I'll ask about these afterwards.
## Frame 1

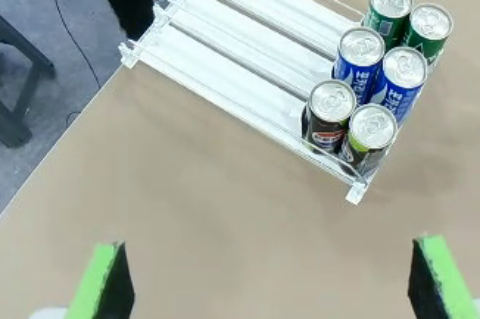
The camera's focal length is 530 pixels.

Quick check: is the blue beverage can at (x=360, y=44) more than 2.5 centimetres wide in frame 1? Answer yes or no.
yes
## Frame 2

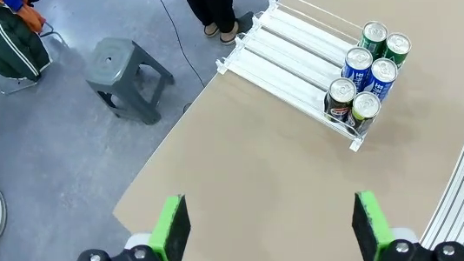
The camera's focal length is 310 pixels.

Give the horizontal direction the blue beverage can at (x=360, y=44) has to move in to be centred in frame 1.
left
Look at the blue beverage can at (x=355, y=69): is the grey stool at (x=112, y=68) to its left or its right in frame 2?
left
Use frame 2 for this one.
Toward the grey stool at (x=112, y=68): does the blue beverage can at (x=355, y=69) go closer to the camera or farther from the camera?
farther
